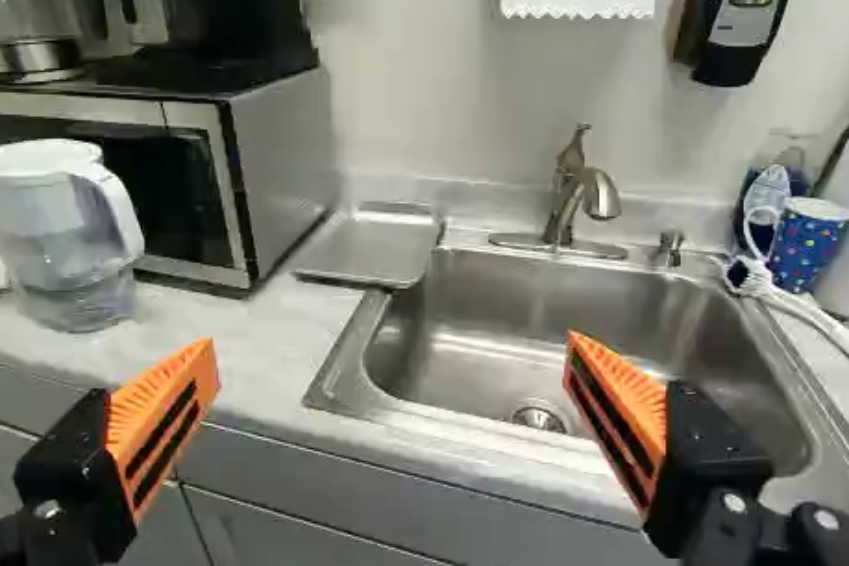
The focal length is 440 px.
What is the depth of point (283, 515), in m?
0.611
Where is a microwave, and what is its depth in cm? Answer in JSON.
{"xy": [228, 174], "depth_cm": 61.1}
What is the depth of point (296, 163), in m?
0.799
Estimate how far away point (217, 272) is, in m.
0.701
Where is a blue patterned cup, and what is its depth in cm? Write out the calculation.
Pixel: (811, 230)
Opposite edges: (784, 289), (824, 199)
Apparent size = √((824 − 784)² + (289 − 199)²) = 98 px
Real size ≈ 15.1 cm
Depth = focal length × real size / apparent size = 440 × 15.1 / 98 = 67.8 cm
